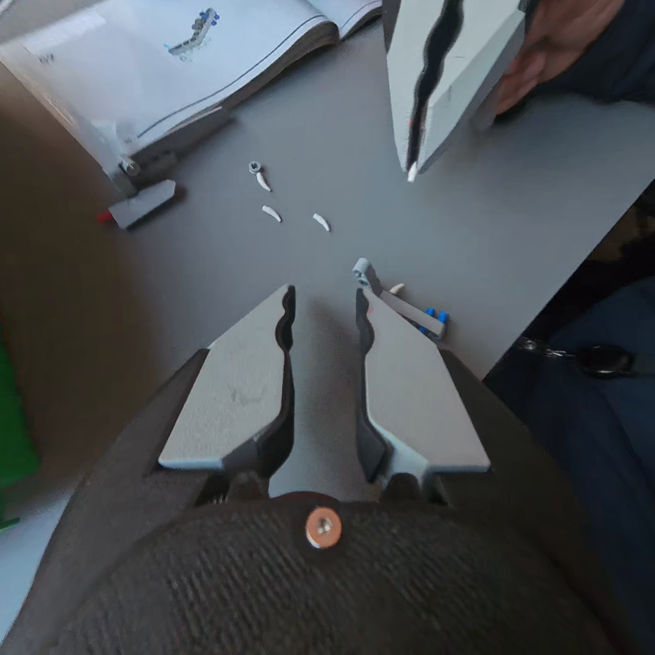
Which one is closer up, the point at x=336, y=342 or the point at x=639, y=420? Reply in plain English.

That would be the point at x=336, y=342.

Which one is closer up, the point at x=522, y=165 or the point at x=40, y=392? Reply in plain English.

That would be the point at x=40, y=392.

Which one is closer up, the point at x=567, y=475 or the point at x=146, y=220? Reply in plain English.

That would be the point at x=146, y=220.

please estimate depth for the point at x=164, y=296
I need it in mm. Reply in plain English.

Around 163 millimetres.

Length of the straight line joining the point at x=164, y=296 and the point at x=146, y=220 in mm? Reply in plain English.

My estimate is 49 millimetres.

